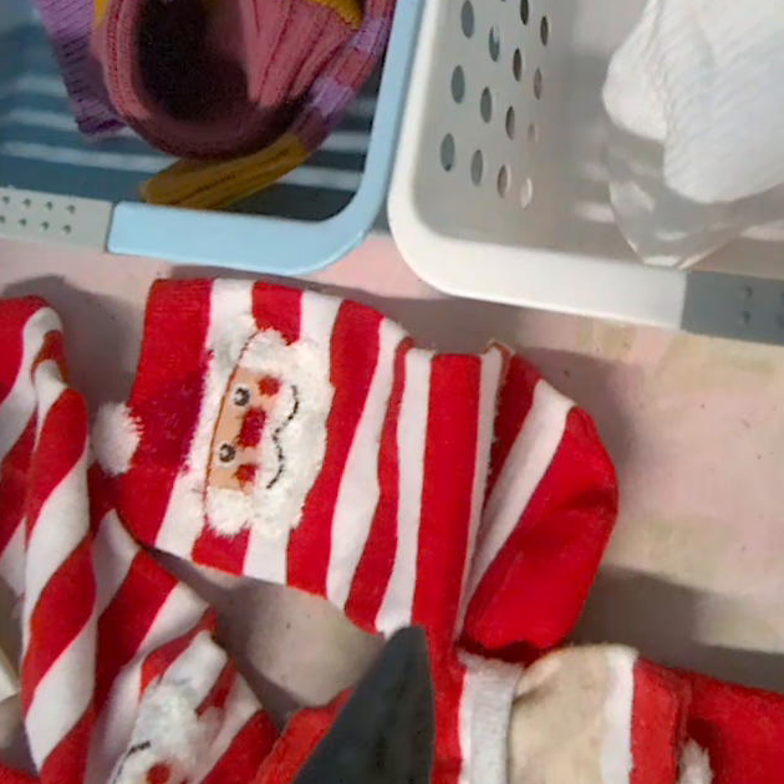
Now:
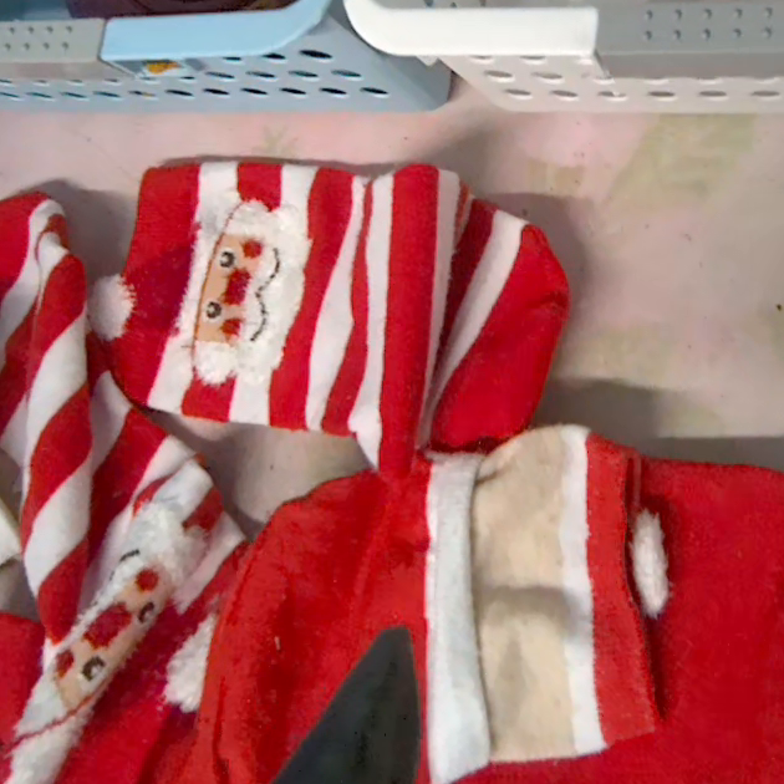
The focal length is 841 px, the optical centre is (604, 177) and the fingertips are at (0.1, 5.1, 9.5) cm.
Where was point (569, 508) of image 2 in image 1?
[611, 734]
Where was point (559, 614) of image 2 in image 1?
out of view
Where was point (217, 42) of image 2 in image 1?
[240, 251]
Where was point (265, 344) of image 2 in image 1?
[282, 494]
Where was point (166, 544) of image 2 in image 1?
[178, 734]
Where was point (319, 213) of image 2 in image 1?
[343, 355]
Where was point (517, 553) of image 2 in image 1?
[554, 777]
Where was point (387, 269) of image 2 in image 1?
[423, 465]
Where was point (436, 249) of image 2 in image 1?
[476, 445]
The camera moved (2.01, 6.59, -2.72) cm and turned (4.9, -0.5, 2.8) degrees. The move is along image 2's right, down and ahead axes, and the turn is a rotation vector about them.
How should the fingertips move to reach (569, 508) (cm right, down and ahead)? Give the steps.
Same point in image 1: (611, 734)
Lens distortion: small
Corrected for the turn = (611, 734) rotated by (-4.9, 0.5, -2.8) degrees = (650, 843)
Shift in y = 843 - 508 = 335 px
Pixels from centre = 843 - 177 = 666 px
Depth = (focal length * move down - pixels from centre * move ahead) / shift = (841 * 6.59 - 666 * (-2.72)) / 335 = (5542.19 - (-1811.52)) / 335 = 7353.71 / 335 = 22.0 cm
Right of the camera: about -0.9 cm
Down from the camera: about 8.0 cm
From the fingertips = (right, down, depth) - fingertips = (-0.9, 8.0, 22.0) - (0.1, 5.1, 9.5) = (-1.0, 2.9, 12.5) cm
Is that point where the fingertips would close? no
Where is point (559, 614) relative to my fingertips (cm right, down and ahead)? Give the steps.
Same point in image 1: out of view, so can't triangulate
Depth: about 21.8 cm
Right of the camera: about -1.2 cm
Down from the camera: about 10.5 cm
From the fingertips = (right, down, depth) - fingertips = (-1.2, 10.5, 21.8) - (0.1, 5.1, 9.5) = (-1.3, 5.4, 12.3) cm
Is that point where the fingertips would close? no
